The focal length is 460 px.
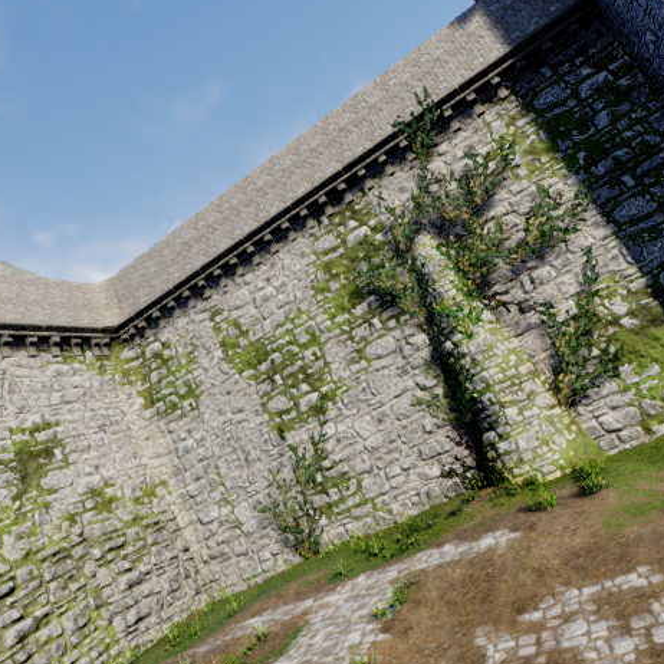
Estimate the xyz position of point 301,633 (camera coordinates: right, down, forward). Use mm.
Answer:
(-736, 7381, 12136)

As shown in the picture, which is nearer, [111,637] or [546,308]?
[546,308]

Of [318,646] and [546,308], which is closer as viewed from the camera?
[318,646]

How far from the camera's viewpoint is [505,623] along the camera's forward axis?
8920mm

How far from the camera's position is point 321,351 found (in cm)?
1914

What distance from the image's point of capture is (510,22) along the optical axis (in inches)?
619

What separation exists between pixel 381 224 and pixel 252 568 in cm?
1516

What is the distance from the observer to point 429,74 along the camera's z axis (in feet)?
55.7

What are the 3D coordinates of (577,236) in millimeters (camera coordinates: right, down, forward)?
(8398, -3314, 15195)

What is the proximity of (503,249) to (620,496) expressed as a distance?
337 inches

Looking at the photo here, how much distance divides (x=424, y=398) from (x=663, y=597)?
1016 centimetres

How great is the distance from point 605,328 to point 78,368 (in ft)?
70.3

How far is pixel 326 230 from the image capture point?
19.2 meters

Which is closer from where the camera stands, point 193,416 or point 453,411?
point 453,411

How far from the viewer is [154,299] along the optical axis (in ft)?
73.3

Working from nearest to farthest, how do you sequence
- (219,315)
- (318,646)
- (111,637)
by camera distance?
1. (318,646)
2. (111,637)
3. (219,315)

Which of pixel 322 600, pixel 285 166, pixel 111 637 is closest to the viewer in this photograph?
pixel 322 600

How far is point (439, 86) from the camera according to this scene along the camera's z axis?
16.8 metres

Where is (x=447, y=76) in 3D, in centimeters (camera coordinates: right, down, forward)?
(444, -982, 1668)

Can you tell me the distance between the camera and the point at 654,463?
1308 cm

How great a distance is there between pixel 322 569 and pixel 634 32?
66.7ft

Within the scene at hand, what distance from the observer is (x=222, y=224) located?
822 inches

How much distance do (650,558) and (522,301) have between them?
8817 mm
